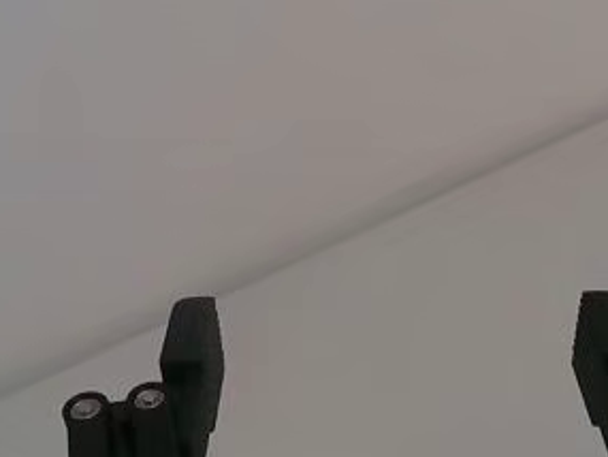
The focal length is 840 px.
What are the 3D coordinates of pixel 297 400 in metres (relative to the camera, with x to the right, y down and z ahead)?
(-0.002, 0.068, 0.337)

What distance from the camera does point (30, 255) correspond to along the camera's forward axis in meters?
0.40

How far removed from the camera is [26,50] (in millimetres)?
361

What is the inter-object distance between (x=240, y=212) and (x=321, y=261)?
0.174ft

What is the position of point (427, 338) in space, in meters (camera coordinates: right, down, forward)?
(0.053, 0.047, 0.357)

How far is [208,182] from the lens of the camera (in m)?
0.42

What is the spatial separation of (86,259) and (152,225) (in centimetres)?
3.5

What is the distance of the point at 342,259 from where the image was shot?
0.42 meters

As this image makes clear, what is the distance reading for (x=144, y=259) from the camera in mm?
423

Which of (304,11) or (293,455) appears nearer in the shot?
(293,455)

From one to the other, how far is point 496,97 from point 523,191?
0.07 meters

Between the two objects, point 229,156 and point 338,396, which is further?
point 229,156

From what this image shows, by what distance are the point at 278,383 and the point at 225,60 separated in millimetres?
158

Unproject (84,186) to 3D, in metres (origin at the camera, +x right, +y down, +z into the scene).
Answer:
(-0.101, -0.019, 0.396)

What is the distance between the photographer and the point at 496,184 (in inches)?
17.99

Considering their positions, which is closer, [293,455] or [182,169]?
[293,455]

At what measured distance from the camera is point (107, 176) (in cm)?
40.0

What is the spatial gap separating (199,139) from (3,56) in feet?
0.32

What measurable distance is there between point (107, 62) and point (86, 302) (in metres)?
0.12

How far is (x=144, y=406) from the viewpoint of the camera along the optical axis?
14.9 centimetres

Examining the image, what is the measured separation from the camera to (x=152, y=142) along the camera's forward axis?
1.326ft
